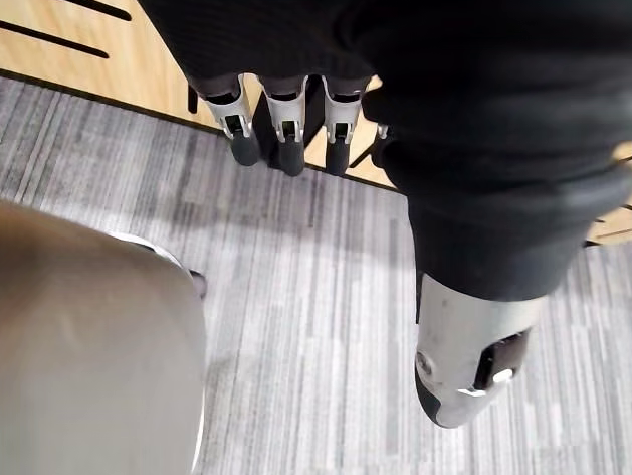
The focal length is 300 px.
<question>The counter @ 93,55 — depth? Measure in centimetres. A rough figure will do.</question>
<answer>49 centimetres.</answer>
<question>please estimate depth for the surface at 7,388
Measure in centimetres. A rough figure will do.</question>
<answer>10 centimetres.</answer>
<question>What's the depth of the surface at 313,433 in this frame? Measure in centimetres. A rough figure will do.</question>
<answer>64 centimetres.</answer>
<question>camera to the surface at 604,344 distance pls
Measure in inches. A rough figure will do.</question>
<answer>40 inches.</answer>
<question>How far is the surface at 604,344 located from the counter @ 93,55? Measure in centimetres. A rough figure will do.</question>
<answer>160 centimetres.</answer>
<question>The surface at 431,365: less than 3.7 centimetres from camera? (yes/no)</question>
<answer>No.</answer>
